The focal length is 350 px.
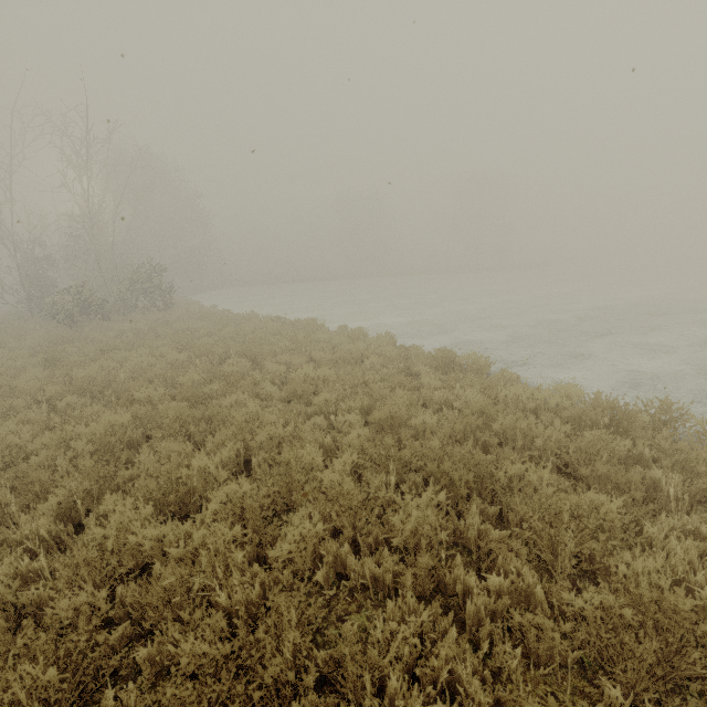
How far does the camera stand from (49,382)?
8477 mm

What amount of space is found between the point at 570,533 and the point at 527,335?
435 inches

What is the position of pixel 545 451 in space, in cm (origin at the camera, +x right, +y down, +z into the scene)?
(269, 137, 495)

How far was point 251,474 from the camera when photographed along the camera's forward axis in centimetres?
527

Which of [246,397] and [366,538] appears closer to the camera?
[366,538]

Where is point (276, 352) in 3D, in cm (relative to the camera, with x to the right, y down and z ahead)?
(-223, -2, 1028)

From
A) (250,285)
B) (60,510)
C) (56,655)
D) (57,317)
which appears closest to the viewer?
(56,655)

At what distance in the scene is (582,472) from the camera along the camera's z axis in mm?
4070

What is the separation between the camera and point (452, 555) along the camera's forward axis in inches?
143

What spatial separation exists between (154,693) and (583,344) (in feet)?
42.1

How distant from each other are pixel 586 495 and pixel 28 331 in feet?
77.0

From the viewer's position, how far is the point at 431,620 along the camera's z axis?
2789 millimetres

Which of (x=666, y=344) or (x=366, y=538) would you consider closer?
(x=366, y=538)

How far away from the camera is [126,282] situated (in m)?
22.6

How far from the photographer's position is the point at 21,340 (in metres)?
14.5

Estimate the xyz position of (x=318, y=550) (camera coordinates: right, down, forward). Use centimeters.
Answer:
(-34, 195, 350)

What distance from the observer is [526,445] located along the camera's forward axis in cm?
491

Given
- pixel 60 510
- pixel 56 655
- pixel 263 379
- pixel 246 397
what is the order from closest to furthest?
pixel 56 655 → pixel 60 510 → pixel 246 397 → pixel 263 379

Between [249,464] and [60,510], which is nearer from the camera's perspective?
[60,510]

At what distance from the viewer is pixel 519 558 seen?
11.0ft

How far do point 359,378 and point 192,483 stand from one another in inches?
171

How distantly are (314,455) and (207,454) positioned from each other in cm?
218
